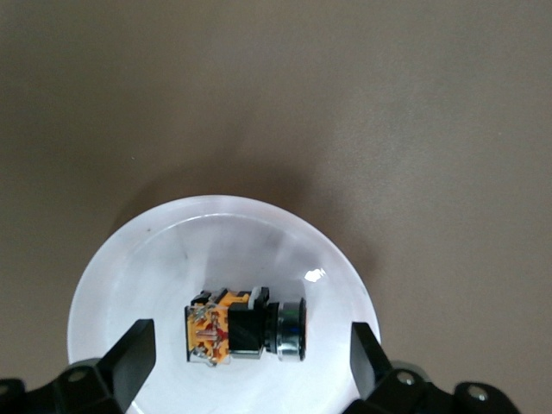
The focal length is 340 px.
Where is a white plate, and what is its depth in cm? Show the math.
Position in the image: (191, 245)
Edge pixels: (72, 304), (372, 304)
Size in pixels = 372 - 72 = 300 px
Real size: about 17.9 cm
Distance = focal length * real size / size in pixels = 340 * 17.9 / 300 = 20.3 cm
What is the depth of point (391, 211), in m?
0.199
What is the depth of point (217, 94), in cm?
19.9
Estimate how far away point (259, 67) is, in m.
0.196
